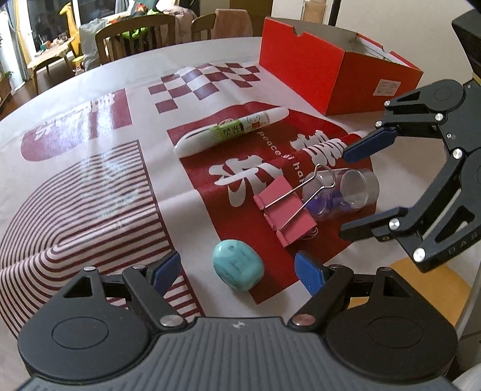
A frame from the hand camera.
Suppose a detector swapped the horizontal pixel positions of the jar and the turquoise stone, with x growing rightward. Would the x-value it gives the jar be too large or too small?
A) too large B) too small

B

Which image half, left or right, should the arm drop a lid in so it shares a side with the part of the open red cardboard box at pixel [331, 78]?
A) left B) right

B

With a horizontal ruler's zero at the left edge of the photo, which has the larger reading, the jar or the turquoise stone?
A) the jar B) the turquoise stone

A

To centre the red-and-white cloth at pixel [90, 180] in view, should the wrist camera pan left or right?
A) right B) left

B

